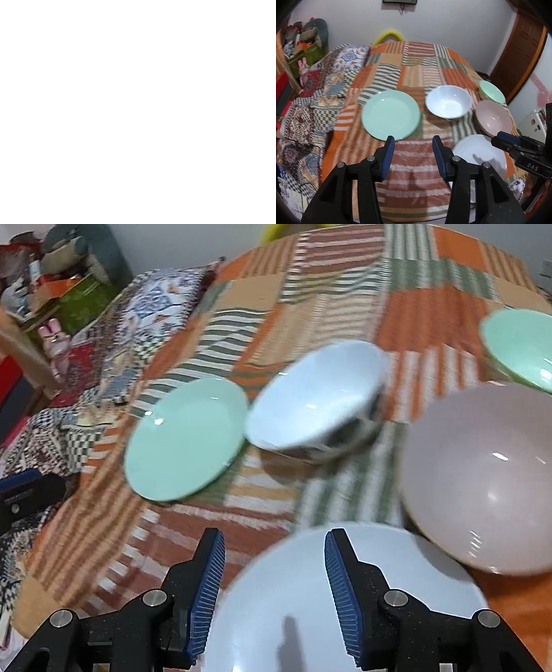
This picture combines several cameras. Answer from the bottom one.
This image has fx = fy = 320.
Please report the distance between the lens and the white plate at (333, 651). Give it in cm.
18.1 centimetres
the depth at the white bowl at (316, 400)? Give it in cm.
33.3 centimetres
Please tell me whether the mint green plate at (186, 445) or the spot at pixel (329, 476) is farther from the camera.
the mint green plate at (186, 445)
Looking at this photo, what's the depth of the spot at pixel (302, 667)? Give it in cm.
17.9 centimetres
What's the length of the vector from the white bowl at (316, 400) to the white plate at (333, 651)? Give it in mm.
240 millimetres
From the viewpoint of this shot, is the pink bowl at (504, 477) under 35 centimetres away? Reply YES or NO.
YES
